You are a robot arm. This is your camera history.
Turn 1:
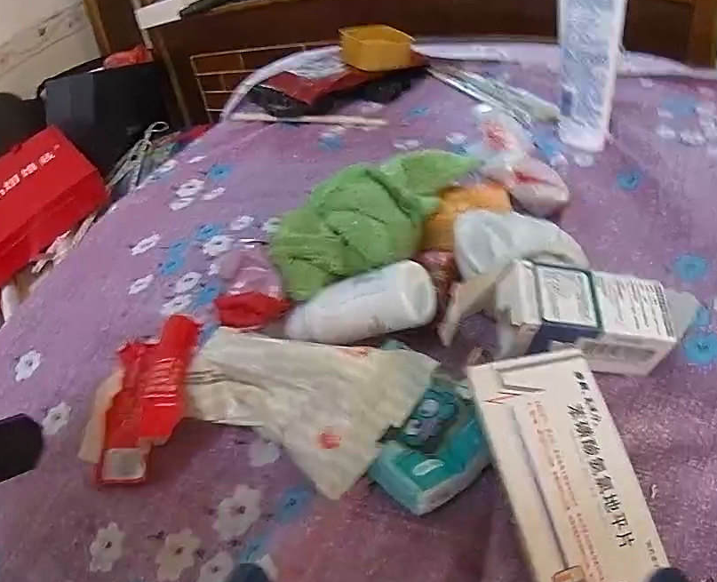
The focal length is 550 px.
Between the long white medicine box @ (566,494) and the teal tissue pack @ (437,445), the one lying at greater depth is the teal tissue pack.
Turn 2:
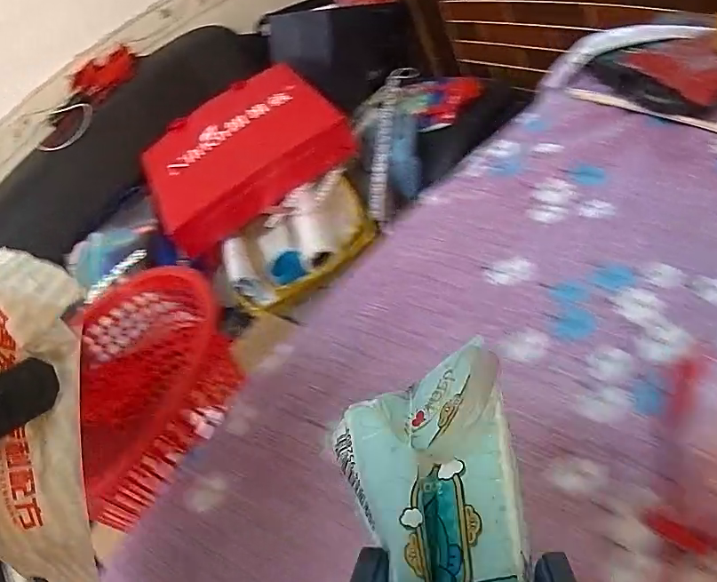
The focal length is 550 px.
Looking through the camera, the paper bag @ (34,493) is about 15.0 centimetres away.
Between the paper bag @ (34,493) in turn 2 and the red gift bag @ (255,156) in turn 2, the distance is 82.7 centimetres.
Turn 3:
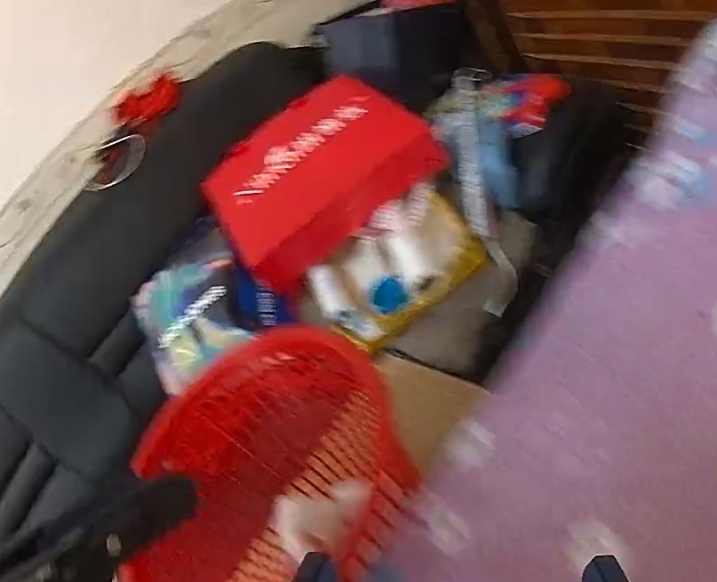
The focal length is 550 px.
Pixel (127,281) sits 104.5 centimetres from the camera.
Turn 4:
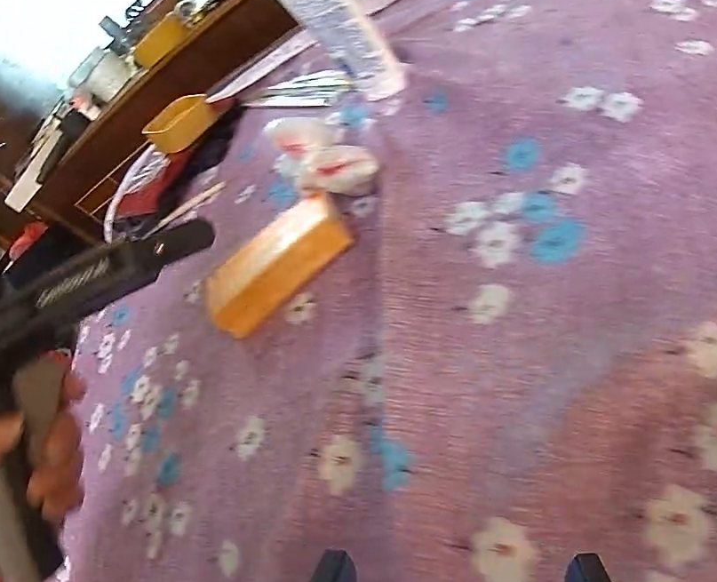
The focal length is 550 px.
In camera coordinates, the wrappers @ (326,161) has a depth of 34.9 centimetres.
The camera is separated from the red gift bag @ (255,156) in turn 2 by 91.9 centimetres.
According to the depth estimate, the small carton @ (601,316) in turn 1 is 21.8 centimetres from the camera.
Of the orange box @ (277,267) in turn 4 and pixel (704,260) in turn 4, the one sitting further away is the orange box @ (277,267) in turn 4.
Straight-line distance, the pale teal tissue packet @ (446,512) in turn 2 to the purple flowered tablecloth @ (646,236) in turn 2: 24.8 centimetres.
